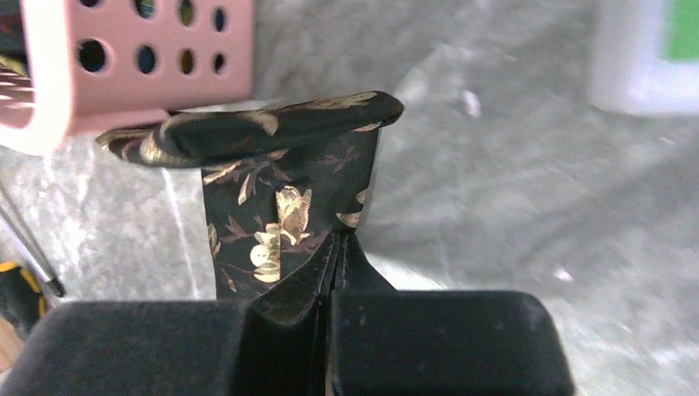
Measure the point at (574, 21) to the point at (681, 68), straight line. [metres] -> About 0.030 metres.
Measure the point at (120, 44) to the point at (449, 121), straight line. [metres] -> About 0.100 metres.
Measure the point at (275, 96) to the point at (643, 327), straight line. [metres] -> About 0.158 metres.
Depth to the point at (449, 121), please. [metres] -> Depth: 0.125 metres.
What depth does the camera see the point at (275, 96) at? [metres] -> Looks like 0.149 metres.
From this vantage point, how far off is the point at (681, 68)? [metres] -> It's about 0.097 metres away.
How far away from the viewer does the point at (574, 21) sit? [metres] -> About 0.104 metres from the camera.
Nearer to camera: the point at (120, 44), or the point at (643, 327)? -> The point at (120, 44) is nearer.
